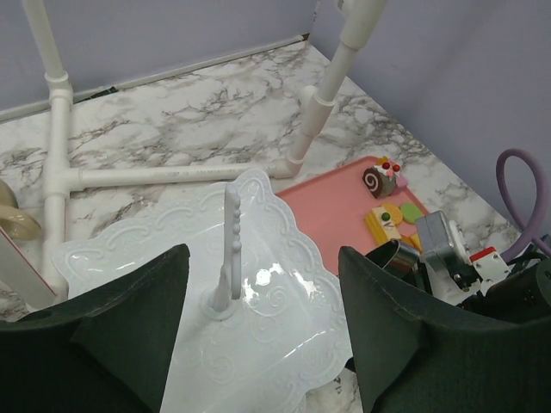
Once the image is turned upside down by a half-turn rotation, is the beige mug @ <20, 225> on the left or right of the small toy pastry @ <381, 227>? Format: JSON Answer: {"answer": "right"}
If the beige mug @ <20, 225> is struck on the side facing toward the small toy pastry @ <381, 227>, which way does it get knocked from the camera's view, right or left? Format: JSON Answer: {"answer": "left"}
